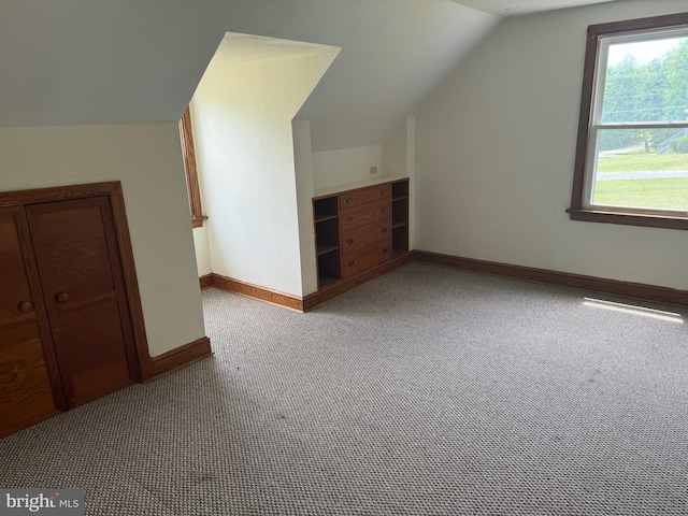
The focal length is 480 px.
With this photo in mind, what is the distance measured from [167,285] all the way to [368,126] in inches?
90.0

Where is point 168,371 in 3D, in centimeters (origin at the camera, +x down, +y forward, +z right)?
(68, 287, -106)

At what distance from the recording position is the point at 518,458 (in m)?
2.07

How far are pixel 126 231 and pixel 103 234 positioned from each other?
0.11 metres

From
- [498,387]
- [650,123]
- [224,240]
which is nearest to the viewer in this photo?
[498,387]

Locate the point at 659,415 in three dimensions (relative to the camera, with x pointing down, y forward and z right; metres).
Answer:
(0.77, 2.34, 1.55)

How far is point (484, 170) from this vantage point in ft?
14.2

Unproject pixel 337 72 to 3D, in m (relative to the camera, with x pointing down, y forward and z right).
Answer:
(-1.24, 3.20, -0.05)

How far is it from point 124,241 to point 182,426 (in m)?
1.03

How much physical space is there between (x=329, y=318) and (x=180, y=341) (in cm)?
113

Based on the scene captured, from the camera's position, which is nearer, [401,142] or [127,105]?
[127,105]

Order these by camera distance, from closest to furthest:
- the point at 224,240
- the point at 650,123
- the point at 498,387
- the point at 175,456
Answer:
1. the point at 175,456
2. the point at 498,387
3. the point at 650,123
4. the point at 224,240

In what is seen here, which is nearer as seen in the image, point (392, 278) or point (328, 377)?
point (328, 377)

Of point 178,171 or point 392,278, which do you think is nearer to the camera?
point 178,171

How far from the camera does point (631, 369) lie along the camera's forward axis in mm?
2764

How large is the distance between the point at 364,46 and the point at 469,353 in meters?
2.08

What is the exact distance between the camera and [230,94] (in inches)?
146

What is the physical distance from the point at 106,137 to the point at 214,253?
1.94 m

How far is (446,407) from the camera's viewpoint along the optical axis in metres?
2.45

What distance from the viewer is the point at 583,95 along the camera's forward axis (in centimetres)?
366

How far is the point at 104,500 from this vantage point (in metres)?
1.92

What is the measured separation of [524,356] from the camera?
2.96 metres

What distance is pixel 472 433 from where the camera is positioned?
7.38 ft
